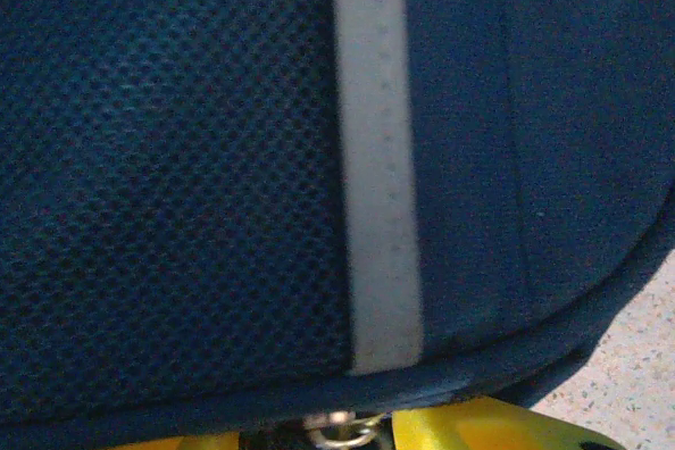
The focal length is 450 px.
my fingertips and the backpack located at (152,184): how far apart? Close to 5.8 centimeters.
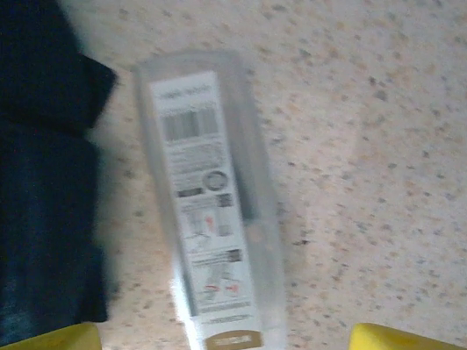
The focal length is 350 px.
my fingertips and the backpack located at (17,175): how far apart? Close to 8.9 centimeters.
